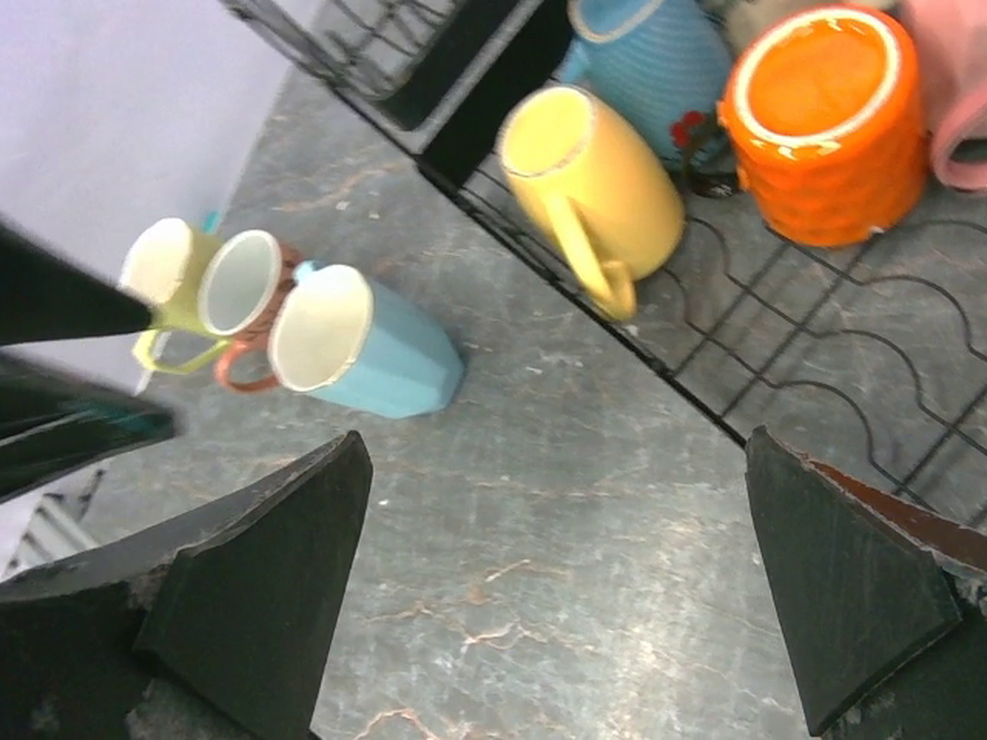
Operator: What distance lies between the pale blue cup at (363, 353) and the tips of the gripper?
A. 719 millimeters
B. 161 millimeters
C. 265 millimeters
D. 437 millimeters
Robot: C
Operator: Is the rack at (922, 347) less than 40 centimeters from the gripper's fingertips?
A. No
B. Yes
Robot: B
